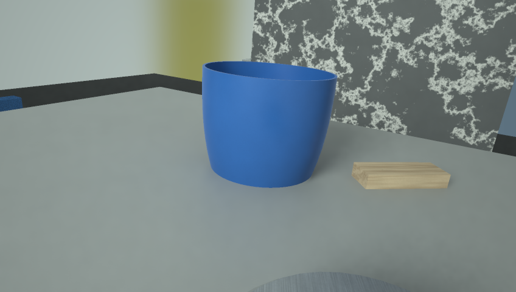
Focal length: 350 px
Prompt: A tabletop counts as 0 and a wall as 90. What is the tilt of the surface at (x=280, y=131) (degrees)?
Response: approx. 86 degrees

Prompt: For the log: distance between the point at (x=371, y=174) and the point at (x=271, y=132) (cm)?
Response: approx. 8.5 centimeters

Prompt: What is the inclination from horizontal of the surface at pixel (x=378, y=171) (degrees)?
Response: approx. 0 degrees

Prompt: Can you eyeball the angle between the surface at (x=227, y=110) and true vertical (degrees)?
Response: approx. 3 degrees

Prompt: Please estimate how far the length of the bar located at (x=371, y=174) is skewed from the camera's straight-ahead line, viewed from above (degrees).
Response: approx. 78 degrees

